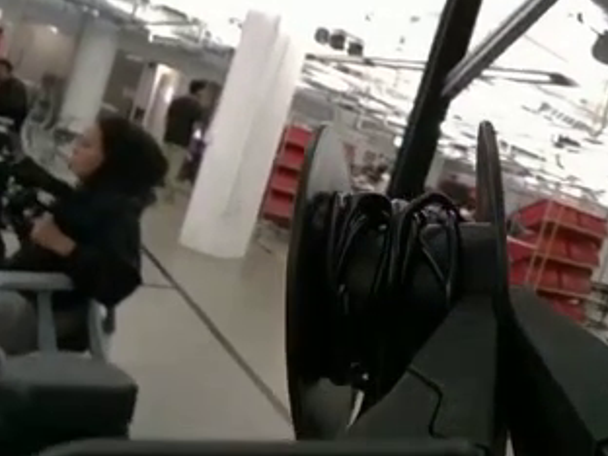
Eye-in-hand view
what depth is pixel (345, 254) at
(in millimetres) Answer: about 116 mm
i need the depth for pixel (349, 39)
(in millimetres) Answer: about 5195 mm
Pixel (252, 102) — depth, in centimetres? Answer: about 528.3 cm
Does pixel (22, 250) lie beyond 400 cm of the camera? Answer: no
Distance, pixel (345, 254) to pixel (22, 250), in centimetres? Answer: about 242.4 cm
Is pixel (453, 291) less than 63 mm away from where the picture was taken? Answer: no
